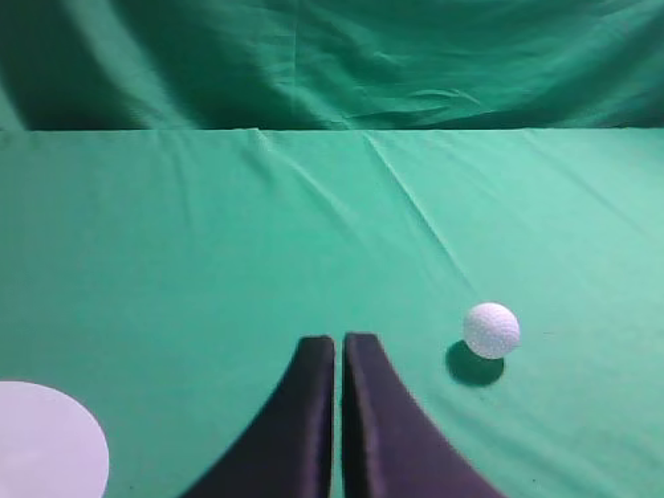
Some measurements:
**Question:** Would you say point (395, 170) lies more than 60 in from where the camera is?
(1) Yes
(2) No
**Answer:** 2

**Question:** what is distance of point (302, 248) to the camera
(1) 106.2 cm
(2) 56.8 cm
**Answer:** 2

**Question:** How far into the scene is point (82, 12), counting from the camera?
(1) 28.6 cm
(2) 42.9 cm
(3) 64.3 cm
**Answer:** 3

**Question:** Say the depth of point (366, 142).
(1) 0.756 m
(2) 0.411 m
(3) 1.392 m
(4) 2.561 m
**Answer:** 1

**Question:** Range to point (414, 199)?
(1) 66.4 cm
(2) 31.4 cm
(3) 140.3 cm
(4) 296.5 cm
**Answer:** 1

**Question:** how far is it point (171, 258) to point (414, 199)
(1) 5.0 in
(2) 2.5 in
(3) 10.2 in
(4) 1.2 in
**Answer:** 3

